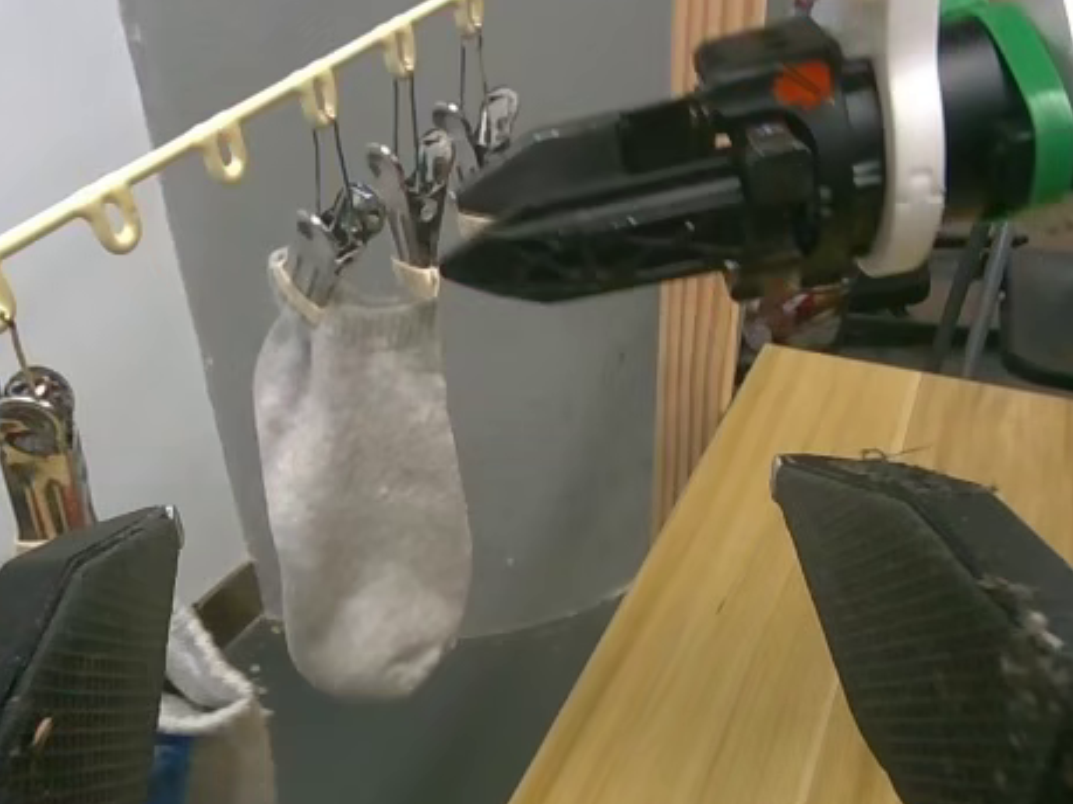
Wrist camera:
Q: In a depth map coloured red for near and blue for far, would the light grey sock @ (365, 494) be bluer than the silver clip?
A: yes
Q: To make the light grey sock @ (365, 494) as far from the camera as the silver clip, which way would the light grey sock @ (365, 494) need to move, toward the camera or away from the camera?
A: toward the camera
Q: To line the silver clip up vertically with the light grey sock @ (365, 494) in the picture, must the silver clip slide to the left?
A: no
Q: Would shoving the silver clip leftward bring it closer to the middle of the picture?
A: no
